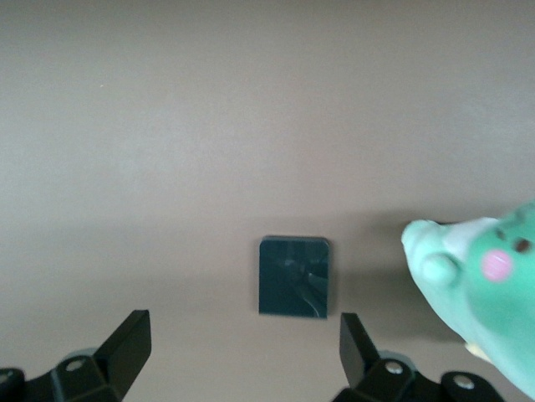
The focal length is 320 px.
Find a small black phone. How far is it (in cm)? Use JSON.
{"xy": [292, 275], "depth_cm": 34.2}
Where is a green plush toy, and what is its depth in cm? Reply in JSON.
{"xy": [485, 293], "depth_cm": 18.5}
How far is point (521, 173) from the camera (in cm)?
30.6
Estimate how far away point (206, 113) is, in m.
0.35
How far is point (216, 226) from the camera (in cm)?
35.6
